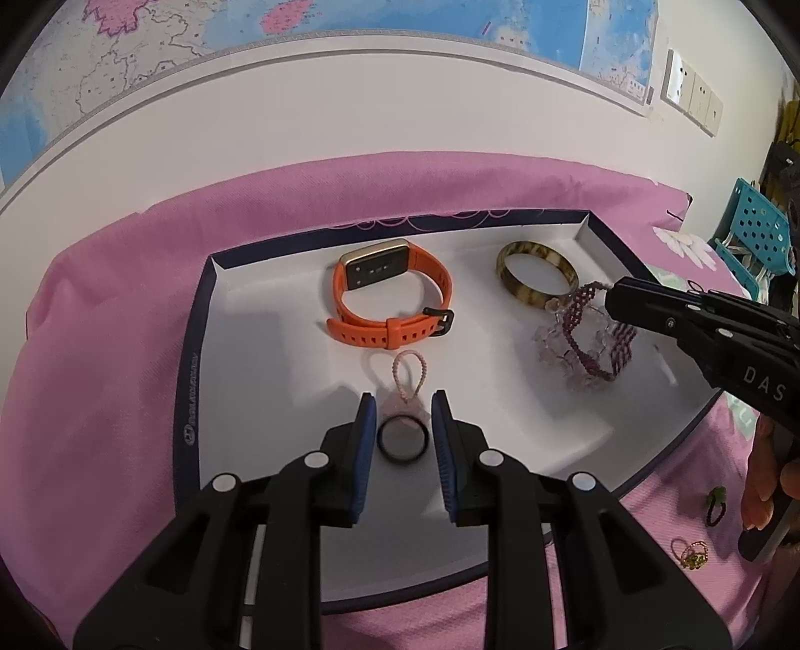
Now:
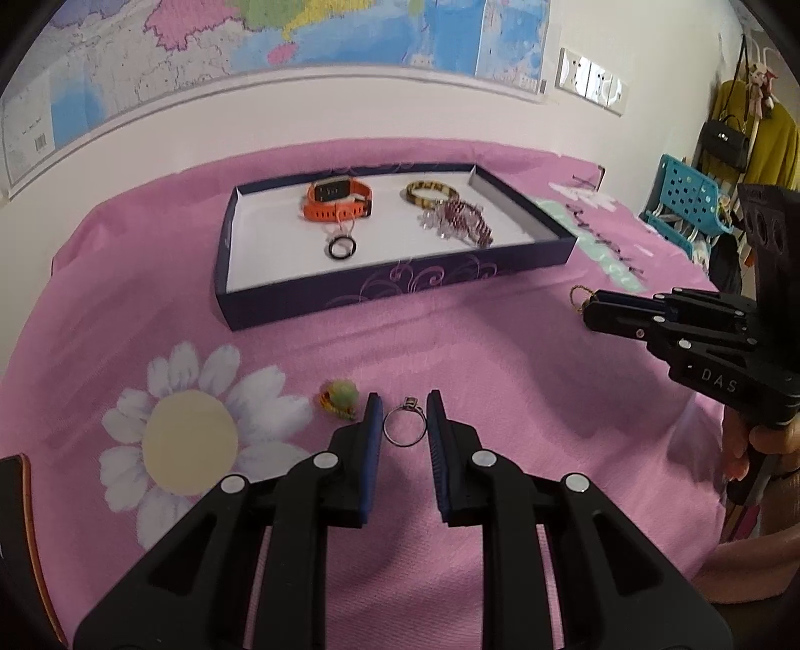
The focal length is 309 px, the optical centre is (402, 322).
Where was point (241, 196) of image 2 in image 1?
[223, 272]
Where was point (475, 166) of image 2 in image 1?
[589, 215]
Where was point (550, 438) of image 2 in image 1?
out of view
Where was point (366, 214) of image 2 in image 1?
[442, 330]
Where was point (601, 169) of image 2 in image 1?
[689, 198]
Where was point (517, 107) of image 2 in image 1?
[621, 119]
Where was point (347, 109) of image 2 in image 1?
[397, 104]
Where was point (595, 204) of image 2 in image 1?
[699, 260]
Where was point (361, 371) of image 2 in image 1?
out of view
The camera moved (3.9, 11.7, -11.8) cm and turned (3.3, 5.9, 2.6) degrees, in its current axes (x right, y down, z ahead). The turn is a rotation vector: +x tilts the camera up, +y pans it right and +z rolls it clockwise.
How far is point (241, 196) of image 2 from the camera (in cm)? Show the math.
Match in image 1: (223, 272)
Lens distortion: too large to triangulate
Estimated depth: about 27.5 cm
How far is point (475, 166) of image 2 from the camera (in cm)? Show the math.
Match in image 1: (589, 215)
Lens distortion: too large to triangulate
Estimated depth: about 35.8 cm
